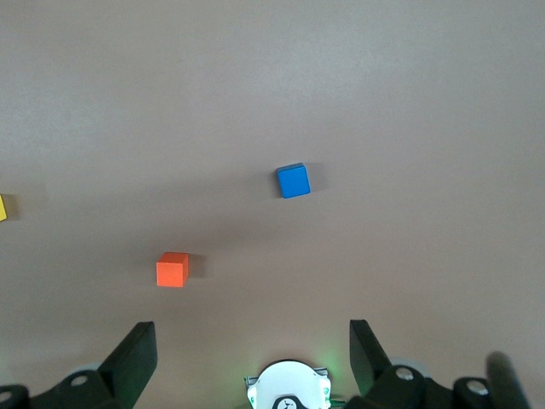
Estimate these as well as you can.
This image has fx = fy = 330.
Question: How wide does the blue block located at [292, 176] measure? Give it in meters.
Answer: Around 0.050 m

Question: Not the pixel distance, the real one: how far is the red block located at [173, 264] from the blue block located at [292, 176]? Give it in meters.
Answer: Around 0.276 m

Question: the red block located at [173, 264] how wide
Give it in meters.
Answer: Around 0.058 m

